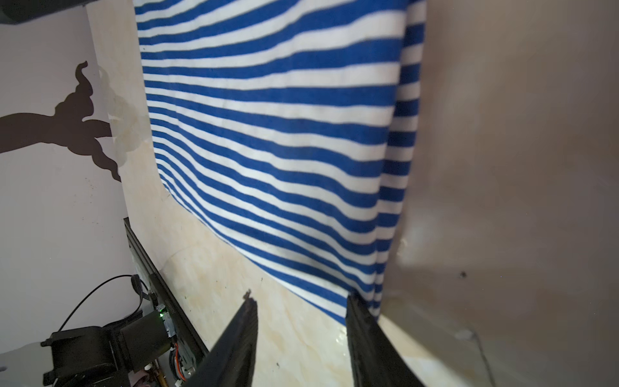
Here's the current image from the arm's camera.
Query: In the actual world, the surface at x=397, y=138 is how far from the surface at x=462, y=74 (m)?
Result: About 0.023 m apart.
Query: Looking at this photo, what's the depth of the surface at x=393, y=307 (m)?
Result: Estimated at 0.091 m.
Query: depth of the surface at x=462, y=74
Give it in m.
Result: Estimated at 0.061 m.
